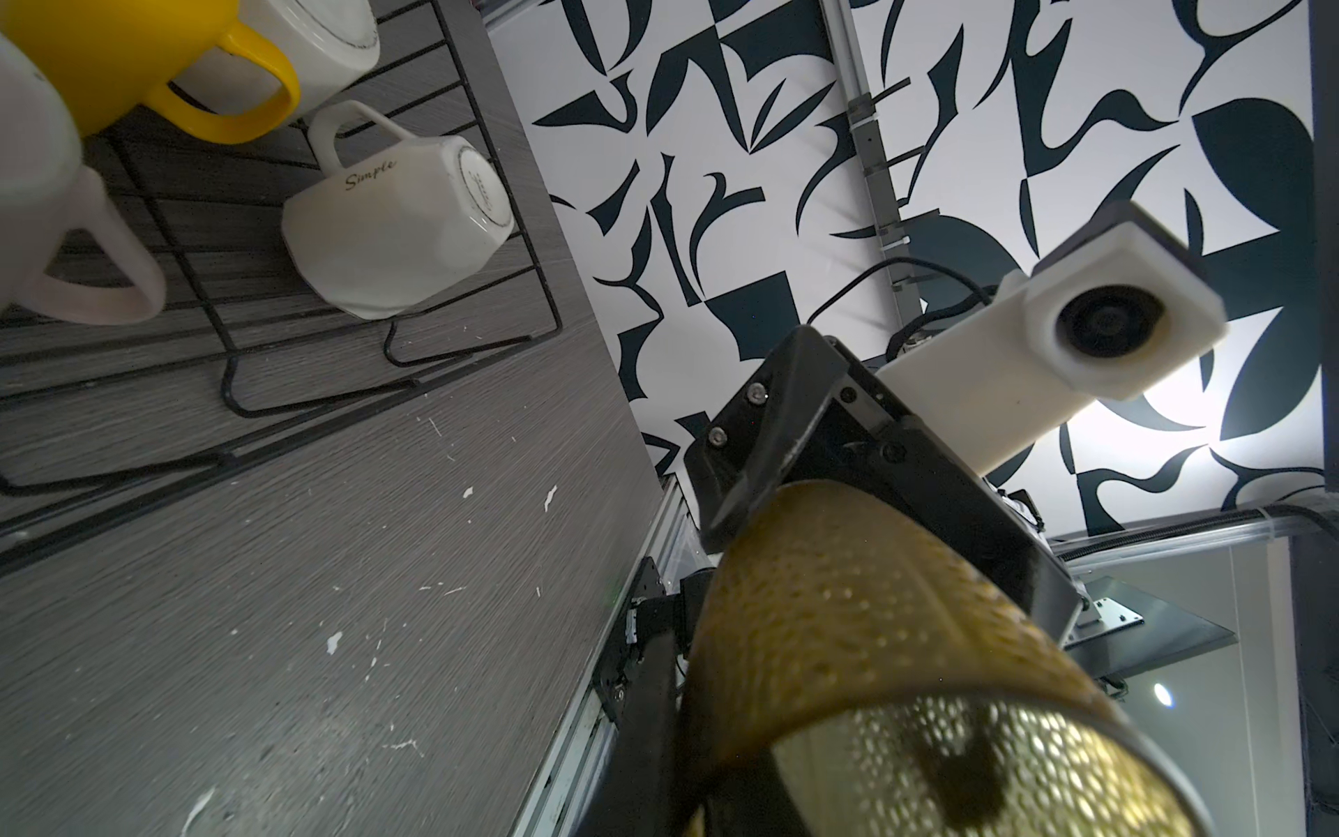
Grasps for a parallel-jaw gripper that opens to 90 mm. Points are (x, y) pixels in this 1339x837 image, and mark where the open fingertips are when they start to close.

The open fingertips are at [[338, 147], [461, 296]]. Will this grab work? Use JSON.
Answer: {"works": false, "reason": "slips"}

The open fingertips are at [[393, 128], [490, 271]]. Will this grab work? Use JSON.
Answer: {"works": true}

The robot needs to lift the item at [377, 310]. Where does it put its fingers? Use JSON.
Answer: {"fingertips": [[386, 136], [488, 271]]}

